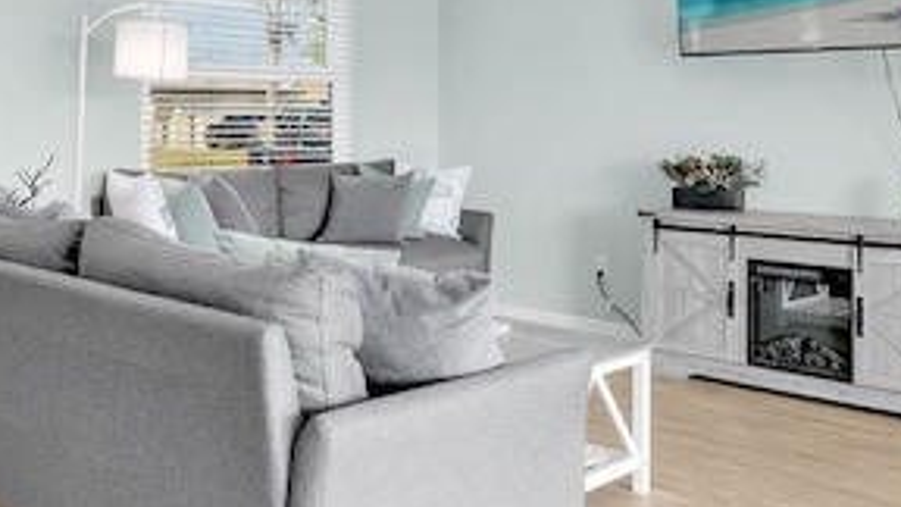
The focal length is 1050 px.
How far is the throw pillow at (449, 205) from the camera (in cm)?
524.6
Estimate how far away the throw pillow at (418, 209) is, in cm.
515.6
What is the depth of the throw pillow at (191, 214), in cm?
392.2
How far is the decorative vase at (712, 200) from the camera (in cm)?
463.3
